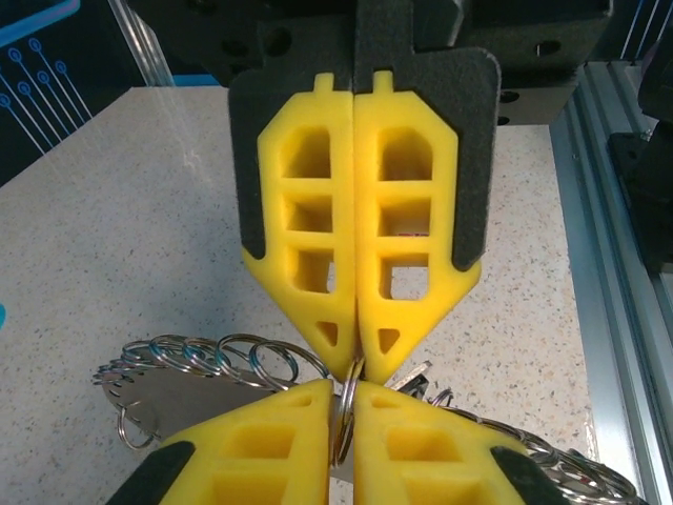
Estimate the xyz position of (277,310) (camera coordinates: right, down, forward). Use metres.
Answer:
(-0.050, 0.050, 0.347)

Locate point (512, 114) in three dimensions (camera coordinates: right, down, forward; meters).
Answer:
(0.052, -0.041, 0.121)

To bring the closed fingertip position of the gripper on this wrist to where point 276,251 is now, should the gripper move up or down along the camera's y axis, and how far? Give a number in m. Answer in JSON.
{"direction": "up", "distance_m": 0.034}

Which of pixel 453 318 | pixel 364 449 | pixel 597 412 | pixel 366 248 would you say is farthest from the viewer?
pixel 453 318

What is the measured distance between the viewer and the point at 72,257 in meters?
0.432

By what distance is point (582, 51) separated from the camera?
0.097 meters

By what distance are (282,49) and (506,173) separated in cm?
40.0

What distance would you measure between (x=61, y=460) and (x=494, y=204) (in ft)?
1.361

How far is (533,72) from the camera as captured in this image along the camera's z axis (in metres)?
0.108

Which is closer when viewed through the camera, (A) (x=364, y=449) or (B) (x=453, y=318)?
(A) (x=364, y=449)

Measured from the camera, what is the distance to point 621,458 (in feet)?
0.784

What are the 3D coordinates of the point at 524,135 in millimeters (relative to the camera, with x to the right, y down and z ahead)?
(222, -138, 481)

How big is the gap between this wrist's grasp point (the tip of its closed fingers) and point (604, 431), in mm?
240

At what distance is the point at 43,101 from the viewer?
60.6cm

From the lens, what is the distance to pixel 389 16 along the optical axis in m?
0.074

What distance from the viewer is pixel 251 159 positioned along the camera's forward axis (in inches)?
3.38

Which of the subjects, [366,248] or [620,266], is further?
[620,266]

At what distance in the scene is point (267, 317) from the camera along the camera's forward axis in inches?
13.54

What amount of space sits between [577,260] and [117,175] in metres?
0.544

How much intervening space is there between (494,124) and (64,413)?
359mm

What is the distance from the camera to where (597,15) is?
9.0 centimetres

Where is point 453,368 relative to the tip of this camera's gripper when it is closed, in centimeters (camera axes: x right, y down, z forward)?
(8.2, 4.9, 19.7)

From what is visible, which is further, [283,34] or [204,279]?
[204,279]

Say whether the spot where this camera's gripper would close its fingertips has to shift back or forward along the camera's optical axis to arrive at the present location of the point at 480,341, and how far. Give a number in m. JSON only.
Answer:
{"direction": "forward", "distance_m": 0.209}

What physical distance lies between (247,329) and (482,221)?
0.286 meters

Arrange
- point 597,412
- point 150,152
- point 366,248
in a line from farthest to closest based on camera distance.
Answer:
point 150,152 > point 597,412 > point 366,248
